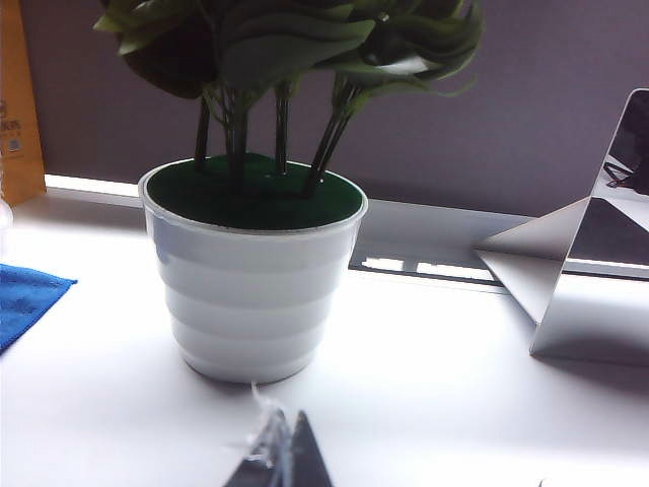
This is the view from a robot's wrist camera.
<question>What's the fingertip-to-target distance if the target is the blue cloth near (x=30, y=291) (metres)?</question>
<answer>0.403</answer>
<question>How far must you still advance to be level with the white ribbed pot near (x=248, y=291) (metres)?</question>
<answer>0.174</answer>
<question>How far must the end effector move forward until its tips are level with the leafy plant near (x=221, y=53) (metres)?</question>
<answer>0.190</answer>
